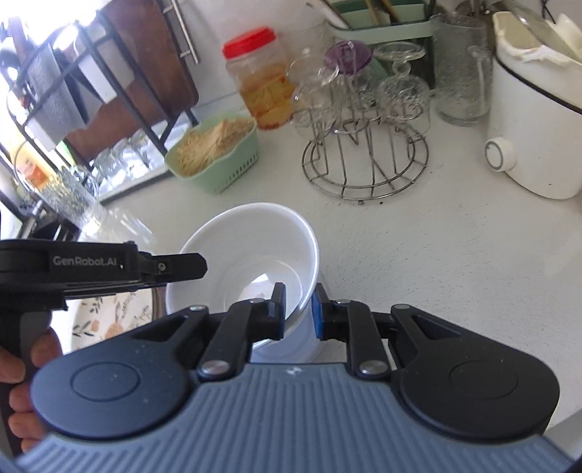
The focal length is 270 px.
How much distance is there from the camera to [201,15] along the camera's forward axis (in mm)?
350

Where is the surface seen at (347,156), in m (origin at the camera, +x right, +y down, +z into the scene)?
(0.069, -0.087, 0.345)

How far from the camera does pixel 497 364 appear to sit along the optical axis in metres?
0.05

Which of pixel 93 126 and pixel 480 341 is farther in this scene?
pixel 93 126

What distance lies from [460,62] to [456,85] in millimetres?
38

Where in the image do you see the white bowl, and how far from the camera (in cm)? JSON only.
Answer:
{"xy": [251, 255], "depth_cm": 19.2}

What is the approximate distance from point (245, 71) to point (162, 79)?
0.16 meters

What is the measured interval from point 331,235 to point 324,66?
0.19m

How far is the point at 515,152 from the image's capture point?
21.5 cm

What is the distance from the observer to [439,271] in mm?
224

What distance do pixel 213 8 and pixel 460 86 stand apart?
1.362 ft

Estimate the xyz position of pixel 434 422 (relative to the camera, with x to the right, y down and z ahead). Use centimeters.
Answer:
(2.6, 3.7, 3.5)

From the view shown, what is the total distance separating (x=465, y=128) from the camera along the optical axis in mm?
315

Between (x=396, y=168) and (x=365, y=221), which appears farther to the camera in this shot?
(x=396, y=168)

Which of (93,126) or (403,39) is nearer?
(403,39)

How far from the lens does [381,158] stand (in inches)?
12.83

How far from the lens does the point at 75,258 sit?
9.3 centimetres

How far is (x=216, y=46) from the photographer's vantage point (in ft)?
1.32
